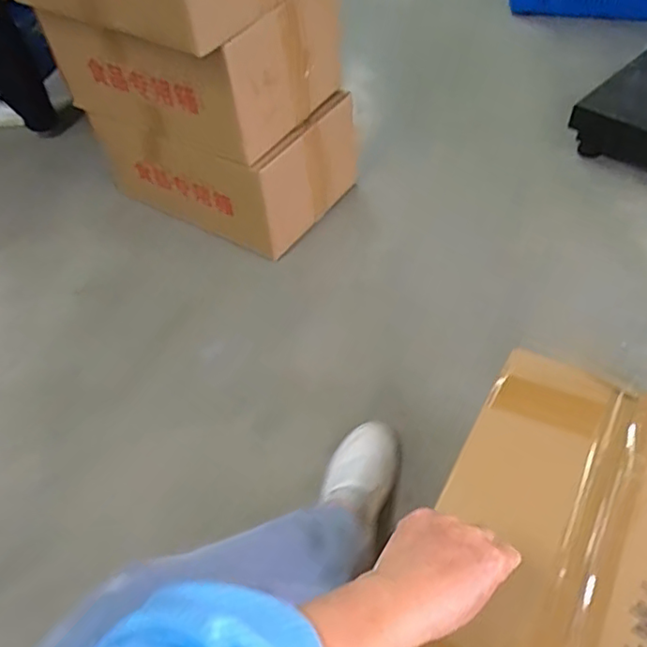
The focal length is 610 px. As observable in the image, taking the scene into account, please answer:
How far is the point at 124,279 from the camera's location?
1.203 metres

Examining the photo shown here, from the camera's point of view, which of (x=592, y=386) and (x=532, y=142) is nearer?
(x=592, y=386)

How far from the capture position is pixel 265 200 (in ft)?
3.538

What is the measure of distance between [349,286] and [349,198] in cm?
28.1

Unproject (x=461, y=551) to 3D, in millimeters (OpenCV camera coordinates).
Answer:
(92, 151, 405)

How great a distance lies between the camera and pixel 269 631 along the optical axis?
1.038ft

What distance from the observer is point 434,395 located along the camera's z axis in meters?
0.948

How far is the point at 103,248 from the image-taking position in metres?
1.233

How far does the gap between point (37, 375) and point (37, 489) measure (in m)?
0.188

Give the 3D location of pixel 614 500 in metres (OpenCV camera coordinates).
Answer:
(0.278, 0.169, 0.583)

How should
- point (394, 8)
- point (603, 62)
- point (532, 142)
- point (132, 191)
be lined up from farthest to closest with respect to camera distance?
1. point (394, 8)
2. point (603, 62)
3. point (532, 142)
4. point (132, 191)

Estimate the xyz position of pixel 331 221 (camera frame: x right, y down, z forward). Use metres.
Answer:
(0.016, -0.206, 1.238)

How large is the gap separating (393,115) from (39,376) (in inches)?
41.29

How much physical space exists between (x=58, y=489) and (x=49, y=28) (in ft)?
2.508

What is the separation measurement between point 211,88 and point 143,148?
305 millimetres

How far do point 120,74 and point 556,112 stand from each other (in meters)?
0.989

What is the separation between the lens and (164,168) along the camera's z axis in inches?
45.86

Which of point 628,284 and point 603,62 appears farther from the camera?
point 603,62

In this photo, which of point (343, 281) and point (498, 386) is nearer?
point (498, 386)

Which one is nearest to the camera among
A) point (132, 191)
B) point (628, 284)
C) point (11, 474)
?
point (11, 474)

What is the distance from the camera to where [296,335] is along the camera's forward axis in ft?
3.557

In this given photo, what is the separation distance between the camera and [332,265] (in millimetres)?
1152

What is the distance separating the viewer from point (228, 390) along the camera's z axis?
3.378ft
